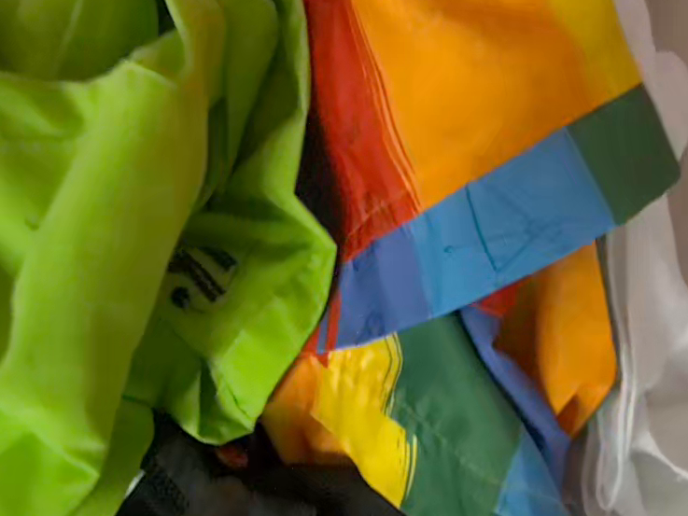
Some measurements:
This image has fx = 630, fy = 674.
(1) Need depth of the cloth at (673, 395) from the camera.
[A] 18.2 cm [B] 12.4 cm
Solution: A
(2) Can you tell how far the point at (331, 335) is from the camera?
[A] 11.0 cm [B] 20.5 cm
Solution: B
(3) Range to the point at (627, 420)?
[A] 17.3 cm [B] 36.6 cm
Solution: A
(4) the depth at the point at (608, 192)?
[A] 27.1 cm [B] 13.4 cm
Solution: B
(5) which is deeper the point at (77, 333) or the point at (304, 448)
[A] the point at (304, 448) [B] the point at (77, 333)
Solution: A
